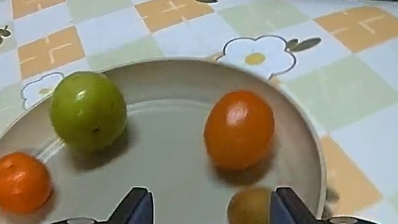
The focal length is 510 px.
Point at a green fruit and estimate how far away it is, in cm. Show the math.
Pixel: (87, 110)
Endpoints: (69, 74), (107, 150)
Span in the image = √((107 − 69)² + (150 − 74)²) = 85 px
Real span ≈ 5.0 cm
Depth = focal length × real span / span in the image = 510 × 5.0 / 85 = 30.0 cm
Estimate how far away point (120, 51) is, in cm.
39.1
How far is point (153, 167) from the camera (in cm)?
28.4
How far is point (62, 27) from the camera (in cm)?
44.0
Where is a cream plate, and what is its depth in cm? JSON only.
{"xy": [298, 141], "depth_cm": 25.7}
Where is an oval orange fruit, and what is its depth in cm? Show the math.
Pixel: (238, 128)
Endpoints: (203, 133), (275, 133)
Span in the image = 275 − 203 = 72 px
Real span ≈ 3.8 cm
Depth = focal length × real span / span in the image = 510 × 3.8 / 72 = 26.9 cm
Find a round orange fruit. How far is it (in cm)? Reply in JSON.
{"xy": [19, 182], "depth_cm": 26.1}
